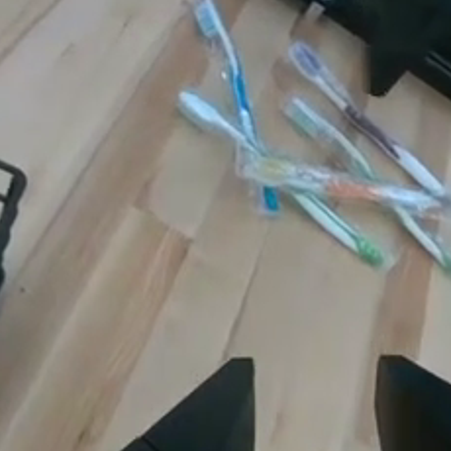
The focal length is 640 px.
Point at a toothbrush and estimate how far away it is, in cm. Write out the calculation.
Position in the image: (306, 61)
Opposite edges: (291, 46), (440, 195)
Size in the image = √((440 - 291)² + (195 - 46)²) = 211 px
Real size ≈ 17.6 cm
Distance from the camera = focal length · real size / size in the image = 640 · 17.6 / 211 = 53.4 cm
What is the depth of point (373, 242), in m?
0.474
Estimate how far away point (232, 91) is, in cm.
47.6
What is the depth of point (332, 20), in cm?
57.7
